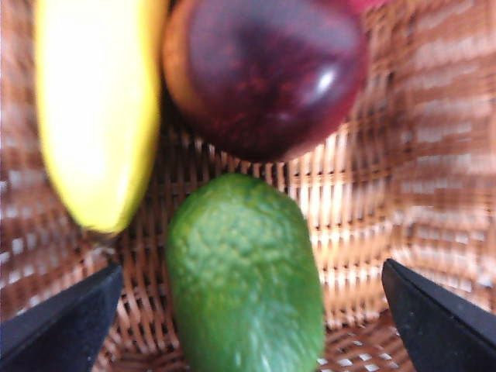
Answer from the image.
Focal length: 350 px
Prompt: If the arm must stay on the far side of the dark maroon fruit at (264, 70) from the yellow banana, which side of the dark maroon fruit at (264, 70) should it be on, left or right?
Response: right

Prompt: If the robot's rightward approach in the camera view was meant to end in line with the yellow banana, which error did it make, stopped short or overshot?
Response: overshot

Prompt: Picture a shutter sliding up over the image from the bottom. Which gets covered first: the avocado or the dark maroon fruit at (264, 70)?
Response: the avocado

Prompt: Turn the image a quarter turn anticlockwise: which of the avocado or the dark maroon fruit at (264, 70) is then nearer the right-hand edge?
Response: the avocado

